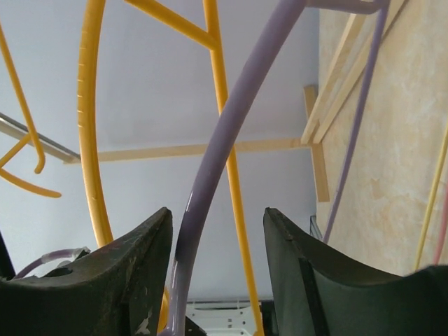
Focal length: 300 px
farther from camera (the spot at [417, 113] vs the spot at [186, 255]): The spot at [417, 113]
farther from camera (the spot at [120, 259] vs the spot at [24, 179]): The spot at [24, 179]
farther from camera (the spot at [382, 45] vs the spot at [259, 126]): The spot at [259, 126]
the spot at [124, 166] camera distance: 81 cm
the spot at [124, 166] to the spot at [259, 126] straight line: 37 cm
